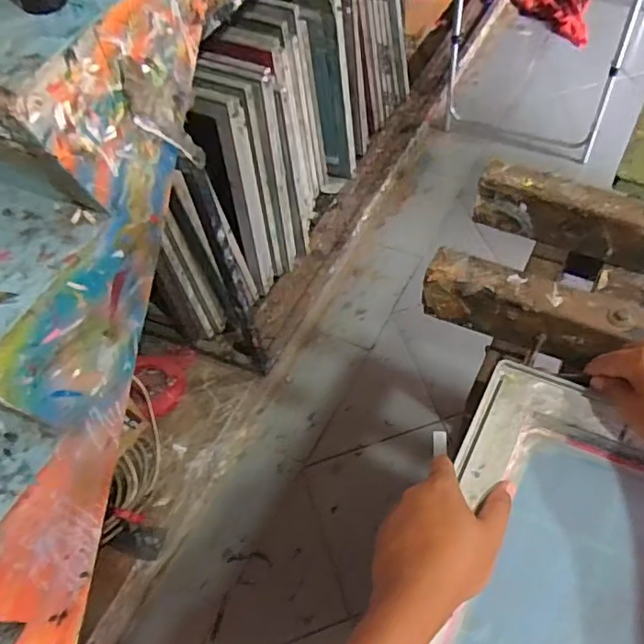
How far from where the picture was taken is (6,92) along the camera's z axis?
2.537 ft

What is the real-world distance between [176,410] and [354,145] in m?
1.006

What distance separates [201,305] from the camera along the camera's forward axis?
1516 millimetres

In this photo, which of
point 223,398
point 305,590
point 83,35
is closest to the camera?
point 83,35

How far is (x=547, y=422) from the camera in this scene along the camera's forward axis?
44.8 cm

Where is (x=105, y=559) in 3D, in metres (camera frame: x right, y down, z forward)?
(-0.482, 0.540, 1.279)

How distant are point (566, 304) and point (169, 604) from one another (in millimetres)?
1168

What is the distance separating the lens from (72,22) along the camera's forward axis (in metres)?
0.850

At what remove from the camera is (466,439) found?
17.57 inches

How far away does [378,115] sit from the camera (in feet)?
6.651

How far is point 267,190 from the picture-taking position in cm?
152.5

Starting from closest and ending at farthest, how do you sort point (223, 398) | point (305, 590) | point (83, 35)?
point (83, 35)
point (305, 590)
point (223, 398)

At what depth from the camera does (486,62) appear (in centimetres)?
255.3

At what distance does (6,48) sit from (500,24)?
2.247 m

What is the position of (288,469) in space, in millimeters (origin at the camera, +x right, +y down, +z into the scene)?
(-81, 392, 1459)

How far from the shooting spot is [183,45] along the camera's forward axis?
994 mm

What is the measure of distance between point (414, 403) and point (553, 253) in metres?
0.917

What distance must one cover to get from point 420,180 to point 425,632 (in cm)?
194.6

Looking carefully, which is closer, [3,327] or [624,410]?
[624,410]

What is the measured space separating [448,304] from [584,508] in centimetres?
22.9

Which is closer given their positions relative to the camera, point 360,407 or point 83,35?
point 83,35

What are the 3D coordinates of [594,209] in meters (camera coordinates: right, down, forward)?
(0.278, -0.112, 0.568)
